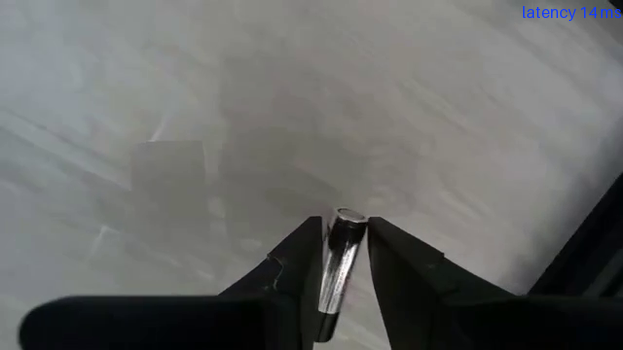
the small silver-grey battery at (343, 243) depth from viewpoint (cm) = 11.0
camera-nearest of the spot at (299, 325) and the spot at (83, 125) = spot at (299, 325)
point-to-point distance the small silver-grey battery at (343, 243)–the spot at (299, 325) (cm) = 5.1
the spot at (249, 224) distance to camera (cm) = 12.1
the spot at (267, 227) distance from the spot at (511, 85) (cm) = 11.1
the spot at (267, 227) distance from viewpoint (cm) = 12.2
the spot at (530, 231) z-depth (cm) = 13.9
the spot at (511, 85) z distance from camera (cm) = 12.4
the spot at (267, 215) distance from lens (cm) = 12.1
